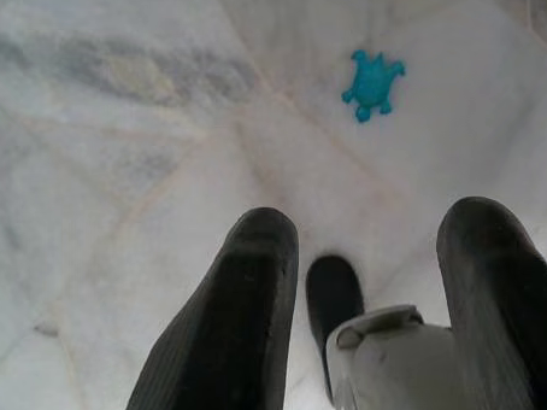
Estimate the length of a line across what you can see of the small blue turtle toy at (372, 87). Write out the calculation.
Real size ≈ 9.1 cm
Opposite edges: (364, 122), (381, 54)
Apparent size = √((381 − 364)² + (122 − 54)²) = 70 px
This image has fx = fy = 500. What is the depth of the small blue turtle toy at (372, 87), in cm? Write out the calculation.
Distance = focal length × real size / apparent size = 500 × 9.1 / 70 = 65.0 cm
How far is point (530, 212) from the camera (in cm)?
66.3
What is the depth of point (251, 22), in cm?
65.6
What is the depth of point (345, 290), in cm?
62.8
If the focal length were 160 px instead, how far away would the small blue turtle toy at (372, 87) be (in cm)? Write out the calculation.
Distance = focal length × real size / apparent size = 160 × 9.1 / 70 = 20.8 cm
